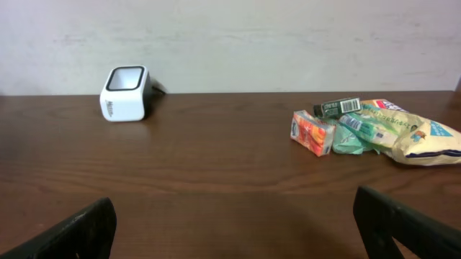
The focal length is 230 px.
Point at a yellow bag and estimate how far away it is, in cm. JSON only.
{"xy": [425, 140], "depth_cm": 30.4}
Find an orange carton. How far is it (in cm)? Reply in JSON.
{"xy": [312, 134], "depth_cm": 36.8}
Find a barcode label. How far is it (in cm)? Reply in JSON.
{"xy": [351, 105], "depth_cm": 38.4}
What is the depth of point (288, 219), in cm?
28.2
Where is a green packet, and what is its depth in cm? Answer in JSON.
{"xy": [360, 133], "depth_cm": 35.7}
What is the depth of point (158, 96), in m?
0.609
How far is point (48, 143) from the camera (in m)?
0.435
